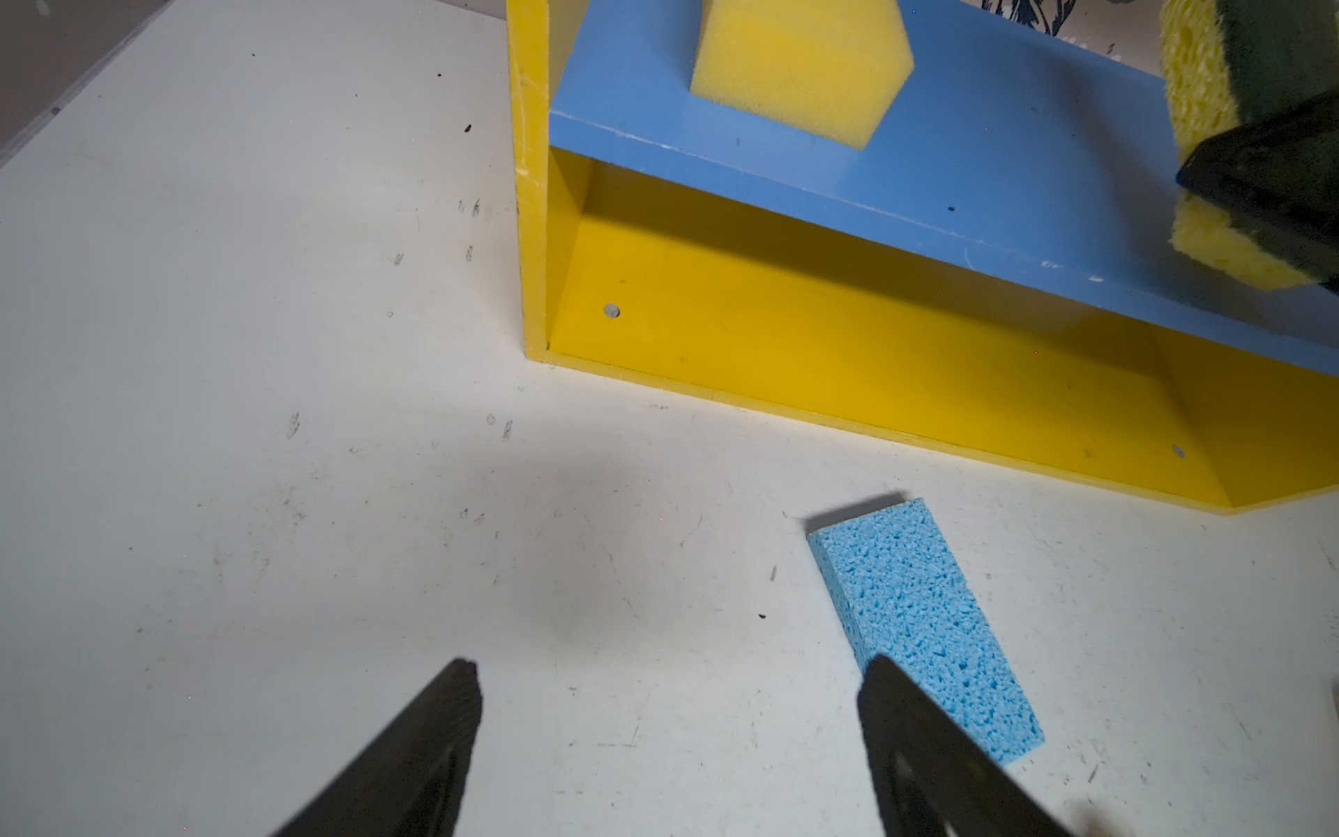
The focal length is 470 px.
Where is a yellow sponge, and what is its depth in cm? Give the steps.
Location: (802, 62)
Edge pixels: (699, 48), (906, 78)
Span in pixels = √((906 - 699)² + (78 - 48)²) = 209 px
Actual span ≈ 7.2 cm
Distance = focal length · actual span / span in pixels = 470 · 7.2 / 209 = 16.2 cm
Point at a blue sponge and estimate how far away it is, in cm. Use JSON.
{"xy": [909, 612], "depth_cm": 24.2}
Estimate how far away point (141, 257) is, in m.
0.247
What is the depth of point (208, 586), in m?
0.194
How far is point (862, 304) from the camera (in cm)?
33.8
